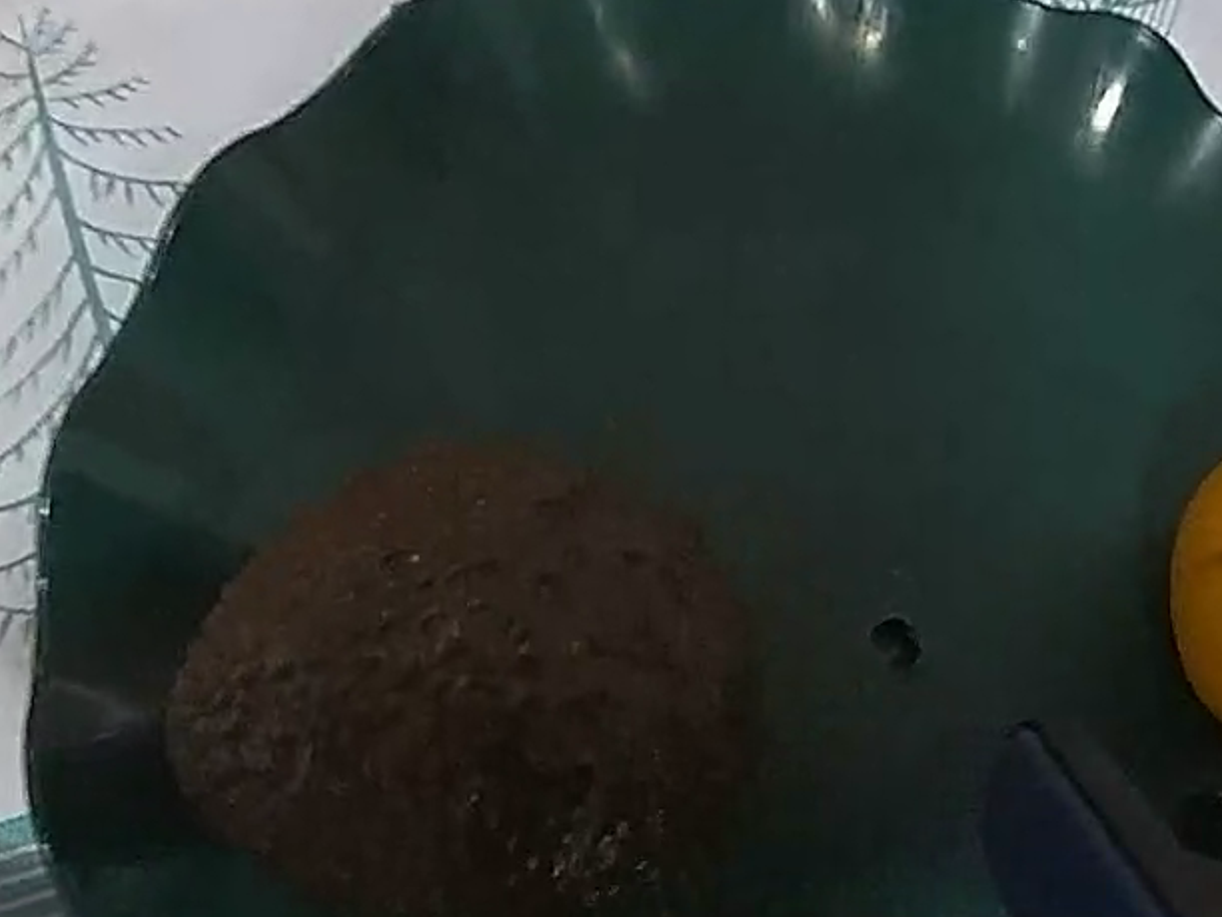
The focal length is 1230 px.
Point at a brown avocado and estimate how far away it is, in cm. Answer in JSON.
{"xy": [470, 706], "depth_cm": 12.1}
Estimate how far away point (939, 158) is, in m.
0.202
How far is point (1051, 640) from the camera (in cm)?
17.2
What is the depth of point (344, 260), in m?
0.185
